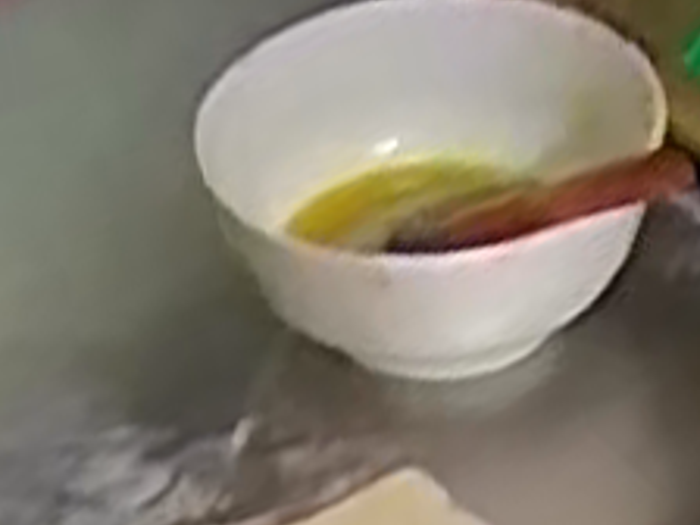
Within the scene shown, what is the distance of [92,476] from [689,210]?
24.8 cm

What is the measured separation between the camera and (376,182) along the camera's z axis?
861mm

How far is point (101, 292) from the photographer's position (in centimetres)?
85.4

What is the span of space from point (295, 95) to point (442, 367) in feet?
0.358

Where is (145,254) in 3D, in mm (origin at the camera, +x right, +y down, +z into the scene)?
(-74, -3, 856)

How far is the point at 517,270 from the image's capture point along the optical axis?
74.6cm

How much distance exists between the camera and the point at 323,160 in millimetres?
840

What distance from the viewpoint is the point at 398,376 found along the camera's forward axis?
2.615 ft

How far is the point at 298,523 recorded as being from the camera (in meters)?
0.733

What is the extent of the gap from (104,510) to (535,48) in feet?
0.737

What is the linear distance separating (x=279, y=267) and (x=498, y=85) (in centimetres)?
13.2

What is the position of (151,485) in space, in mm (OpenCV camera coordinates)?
(-65, 73, 773)

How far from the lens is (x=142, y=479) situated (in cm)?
77.5

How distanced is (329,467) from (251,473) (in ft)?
0.085

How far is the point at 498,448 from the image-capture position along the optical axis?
0.810 m

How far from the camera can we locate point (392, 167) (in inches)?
33.78

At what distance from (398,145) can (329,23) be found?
0.175ft

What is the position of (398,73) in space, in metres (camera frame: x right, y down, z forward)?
(0.017, -0.067, 0.837)
